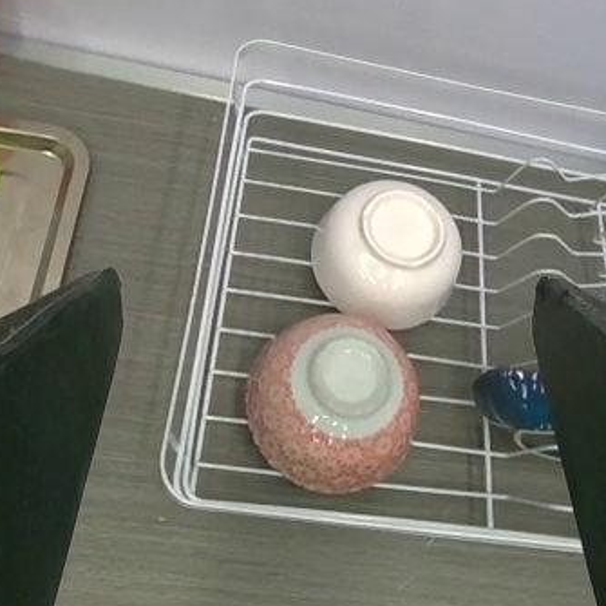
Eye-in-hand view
[request] Is the pink patterned bowl located at (331, 388) small enough across to fit a 6 centimetres opening? Reply YES or NO.
[reply] NO.
[request] For this image, determine the depth of the white bowl located at (384, 248). Roughly is fine. Tell me briefly.
[reply] Depth: 47 centimetres.
[request] distance from camera to the pink patterned bowl located at (331, 388)? Roughly is fine. Tell me briefly.
[reply] I'd estimate 42 centimetres.
